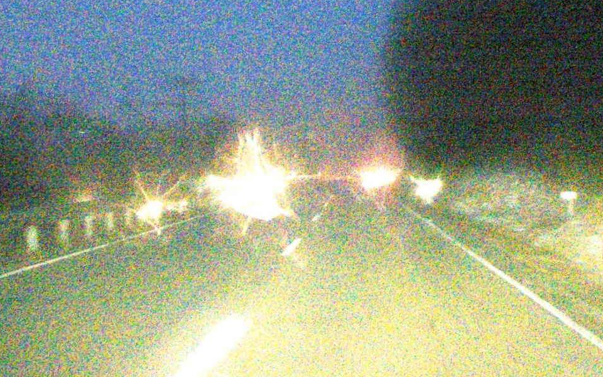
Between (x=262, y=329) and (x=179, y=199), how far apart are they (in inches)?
1553

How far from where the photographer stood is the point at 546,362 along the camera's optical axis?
8074 mm

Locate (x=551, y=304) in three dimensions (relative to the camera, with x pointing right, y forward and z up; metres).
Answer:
(2.87, 11.54, -1.27)

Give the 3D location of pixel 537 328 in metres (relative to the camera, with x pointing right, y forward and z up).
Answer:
(2.29, 9.74, -1.29)

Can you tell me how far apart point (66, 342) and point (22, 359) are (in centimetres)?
90

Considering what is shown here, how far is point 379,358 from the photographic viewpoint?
8.28 metres

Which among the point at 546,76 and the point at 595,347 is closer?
the point at 595,347

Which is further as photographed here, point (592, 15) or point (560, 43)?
point (560, 43)

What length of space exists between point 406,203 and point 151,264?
26856 mm

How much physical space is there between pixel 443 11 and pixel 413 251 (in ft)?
94.8

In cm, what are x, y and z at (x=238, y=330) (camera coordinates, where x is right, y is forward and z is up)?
(-59, 972, -128)

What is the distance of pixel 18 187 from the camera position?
55.6 meters

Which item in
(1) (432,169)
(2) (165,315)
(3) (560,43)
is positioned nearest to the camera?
(2) (165,315)

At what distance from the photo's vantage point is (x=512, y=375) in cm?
761

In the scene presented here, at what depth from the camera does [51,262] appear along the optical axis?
53.9ft

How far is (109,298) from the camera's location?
39.7 ft

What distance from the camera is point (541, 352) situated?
8.42 m

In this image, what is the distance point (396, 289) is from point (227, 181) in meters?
30.1

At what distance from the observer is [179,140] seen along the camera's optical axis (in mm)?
48873

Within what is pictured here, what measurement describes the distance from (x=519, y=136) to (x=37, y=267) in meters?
26.2

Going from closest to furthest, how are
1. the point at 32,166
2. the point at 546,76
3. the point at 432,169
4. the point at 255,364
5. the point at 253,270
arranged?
the point at 255,364
the point at 253,270
the point at 546,76
the point at 432,169
the point at 32,166

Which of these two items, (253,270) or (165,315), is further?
(253,270)

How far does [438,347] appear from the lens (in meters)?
8.72
